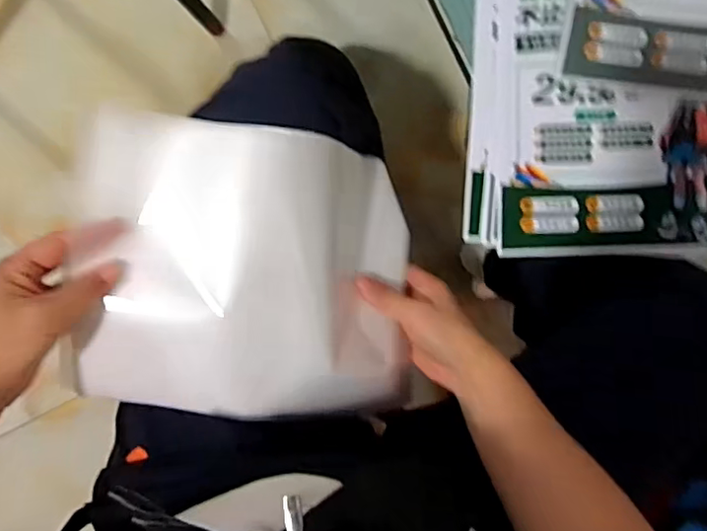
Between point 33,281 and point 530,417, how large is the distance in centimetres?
35.6

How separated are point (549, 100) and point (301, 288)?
270 mm

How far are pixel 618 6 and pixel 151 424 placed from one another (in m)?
0.517

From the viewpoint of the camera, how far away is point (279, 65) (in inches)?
17.60

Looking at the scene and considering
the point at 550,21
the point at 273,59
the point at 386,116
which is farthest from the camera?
the point at 386,116

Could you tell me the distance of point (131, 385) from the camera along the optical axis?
1.452 ft

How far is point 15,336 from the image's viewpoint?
1.190ft

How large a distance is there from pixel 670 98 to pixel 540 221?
0.159m

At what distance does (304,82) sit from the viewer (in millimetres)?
447

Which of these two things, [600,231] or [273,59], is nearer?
[273,59]

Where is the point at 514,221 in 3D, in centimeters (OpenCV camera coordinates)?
(14.1, -3.8, 51.0)

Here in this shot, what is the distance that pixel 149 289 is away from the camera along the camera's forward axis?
434mm

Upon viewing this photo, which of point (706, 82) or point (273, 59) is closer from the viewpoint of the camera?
point (273, 59)

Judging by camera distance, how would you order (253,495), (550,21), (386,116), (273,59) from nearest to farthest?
1. (253,495)
2. (273,59)
3. (550,21)
4. (386,116)

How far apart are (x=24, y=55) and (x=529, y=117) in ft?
2.574

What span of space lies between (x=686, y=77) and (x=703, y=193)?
0.103 m

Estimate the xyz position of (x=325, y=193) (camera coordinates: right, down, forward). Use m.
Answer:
(-0.022, -0.056, 0.458)

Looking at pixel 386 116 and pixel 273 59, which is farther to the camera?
pixel 386 116

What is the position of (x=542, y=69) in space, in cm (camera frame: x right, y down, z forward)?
(16.2, -16.7, 49.8)

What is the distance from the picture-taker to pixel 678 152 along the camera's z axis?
517 millimetres

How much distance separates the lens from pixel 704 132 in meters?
0.519

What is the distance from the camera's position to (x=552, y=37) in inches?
19.56

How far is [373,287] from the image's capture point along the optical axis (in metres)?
0.499
